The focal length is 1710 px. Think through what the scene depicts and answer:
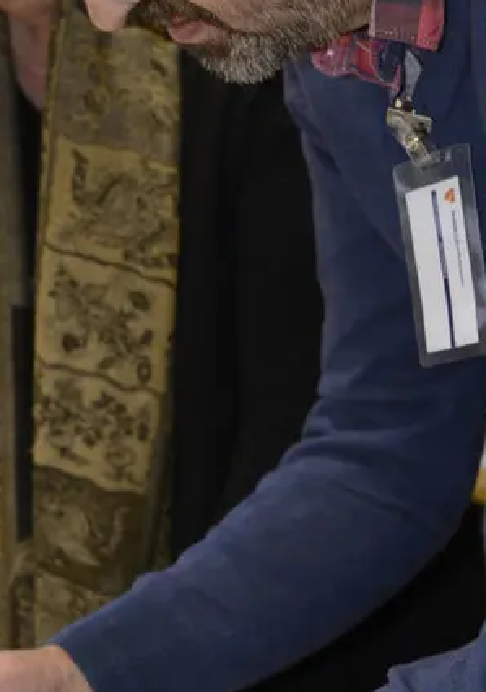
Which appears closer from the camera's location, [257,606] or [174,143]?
[257,606]

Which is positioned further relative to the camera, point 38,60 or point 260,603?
point 38,60

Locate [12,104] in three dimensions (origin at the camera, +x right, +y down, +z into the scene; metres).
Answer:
(-0.22, -0.23, 1.64)

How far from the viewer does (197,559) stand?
1173 millimetres

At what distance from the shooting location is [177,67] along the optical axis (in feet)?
4.81

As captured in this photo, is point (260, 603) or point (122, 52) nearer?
point (260, 603)

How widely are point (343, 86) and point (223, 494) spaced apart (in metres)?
0.55

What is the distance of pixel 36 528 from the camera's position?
1.61 meters

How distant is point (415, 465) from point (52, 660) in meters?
0.28

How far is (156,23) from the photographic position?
97 cm

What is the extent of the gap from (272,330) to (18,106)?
41 cm

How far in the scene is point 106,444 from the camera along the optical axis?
154 cm

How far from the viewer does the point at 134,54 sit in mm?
1471

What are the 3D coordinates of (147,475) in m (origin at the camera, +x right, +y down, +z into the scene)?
(-0.09, 0.12, 1.54)

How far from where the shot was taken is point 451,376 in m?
1.18

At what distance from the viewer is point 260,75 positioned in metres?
0.97

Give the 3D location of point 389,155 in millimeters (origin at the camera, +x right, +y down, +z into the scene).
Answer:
(90, -117, 1053)

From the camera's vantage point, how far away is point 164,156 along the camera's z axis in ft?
4.80

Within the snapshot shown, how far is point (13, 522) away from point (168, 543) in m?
0.18

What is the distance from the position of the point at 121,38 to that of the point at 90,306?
24 cm
